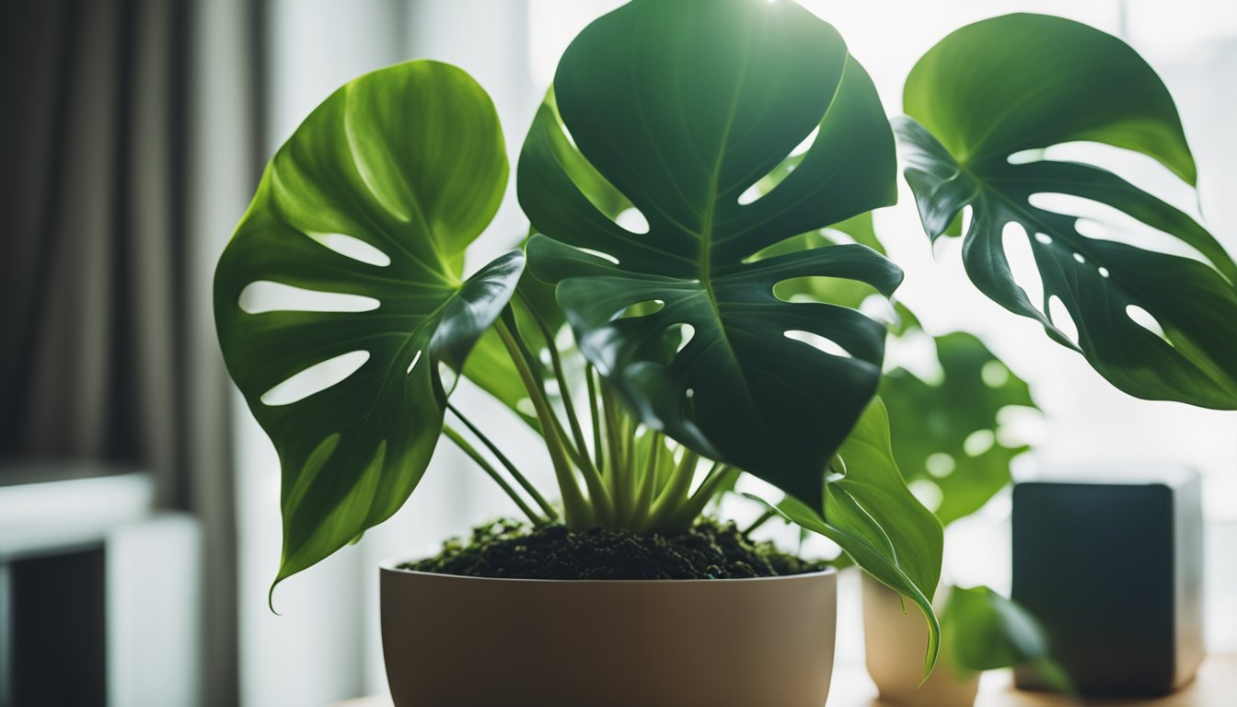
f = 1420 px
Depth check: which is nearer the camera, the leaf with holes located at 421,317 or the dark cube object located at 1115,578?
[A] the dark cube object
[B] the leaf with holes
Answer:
B
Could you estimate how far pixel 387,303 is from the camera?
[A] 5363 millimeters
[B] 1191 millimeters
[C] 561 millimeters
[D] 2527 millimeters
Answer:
C
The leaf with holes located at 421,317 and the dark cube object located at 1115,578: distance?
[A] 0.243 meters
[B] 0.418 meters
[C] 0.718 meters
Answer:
B
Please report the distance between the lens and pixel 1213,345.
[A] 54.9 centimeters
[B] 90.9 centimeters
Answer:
A
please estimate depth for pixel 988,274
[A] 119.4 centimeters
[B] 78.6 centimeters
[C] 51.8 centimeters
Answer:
C
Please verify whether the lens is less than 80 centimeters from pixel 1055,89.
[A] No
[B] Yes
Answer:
B
